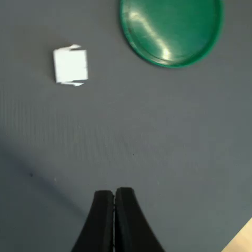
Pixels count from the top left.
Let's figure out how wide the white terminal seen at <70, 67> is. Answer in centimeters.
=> My estimate is 2.5 cm.
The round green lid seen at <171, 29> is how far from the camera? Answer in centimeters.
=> I'd estimate 26.7 cm.
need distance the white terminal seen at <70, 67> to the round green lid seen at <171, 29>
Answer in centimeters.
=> About 9.3 cm.
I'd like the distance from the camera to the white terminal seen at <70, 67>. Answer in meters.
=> It's 0.244 m away.
